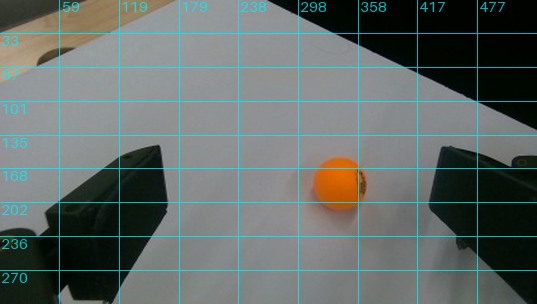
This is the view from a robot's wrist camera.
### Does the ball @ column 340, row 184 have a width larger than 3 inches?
no

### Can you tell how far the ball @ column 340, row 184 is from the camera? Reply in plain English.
The camera sees the ball @ column 340, row 184 at a depth of 7.7 inches.

